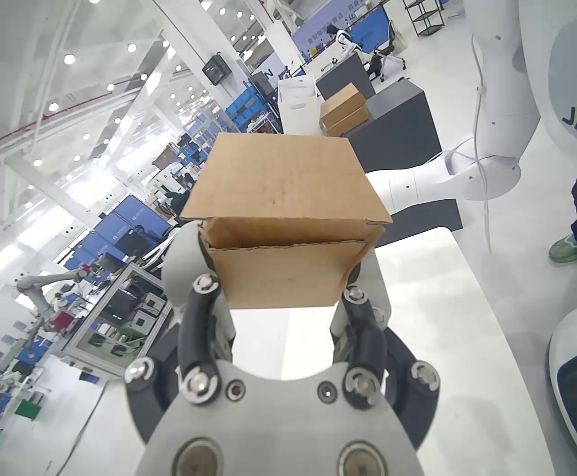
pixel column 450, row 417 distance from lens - 0.39 m.
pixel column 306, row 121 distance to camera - 1.13 m.
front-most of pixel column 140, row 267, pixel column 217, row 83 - Pixel column 140, row 267.
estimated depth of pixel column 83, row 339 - 2.23 m.
